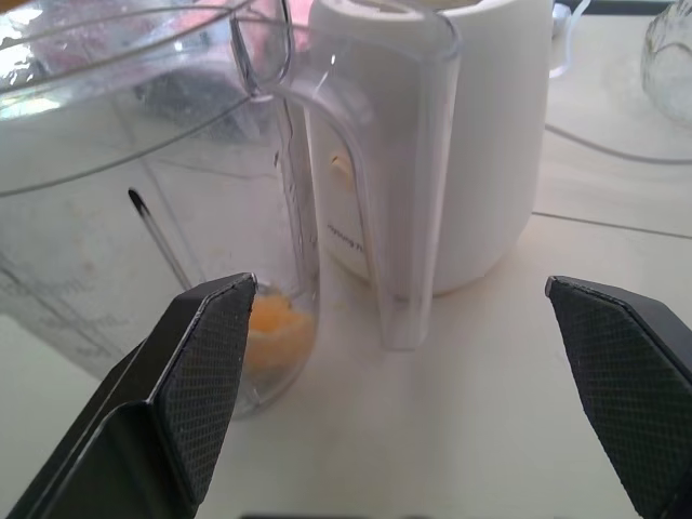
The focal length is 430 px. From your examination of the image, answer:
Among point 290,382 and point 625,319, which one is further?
point 290,382

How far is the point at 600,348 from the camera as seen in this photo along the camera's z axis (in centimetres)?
8.0

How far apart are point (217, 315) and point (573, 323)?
0.239ft

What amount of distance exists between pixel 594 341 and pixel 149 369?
79 millimetres

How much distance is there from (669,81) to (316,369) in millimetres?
337

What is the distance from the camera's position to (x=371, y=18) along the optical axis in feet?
0.47

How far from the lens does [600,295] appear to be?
8.2cm

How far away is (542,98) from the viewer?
0.20 m

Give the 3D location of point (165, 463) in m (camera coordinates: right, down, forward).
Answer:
(-0.025, 0.030, 0.061)

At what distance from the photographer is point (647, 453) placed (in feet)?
0.22

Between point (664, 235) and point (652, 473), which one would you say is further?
point (664, 235)

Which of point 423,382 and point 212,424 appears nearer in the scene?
point 212,424

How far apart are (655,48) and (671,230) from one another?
0.489 feet

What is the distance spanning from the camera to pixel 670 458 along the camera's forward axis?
0.204ft

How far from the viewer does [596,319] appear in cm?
8.2

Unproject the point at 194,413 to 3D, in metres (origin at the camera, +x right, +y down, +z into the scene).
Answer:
(-0.023, 0.024, 0.067)

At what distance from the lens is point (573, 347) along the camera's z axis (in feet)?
0.29
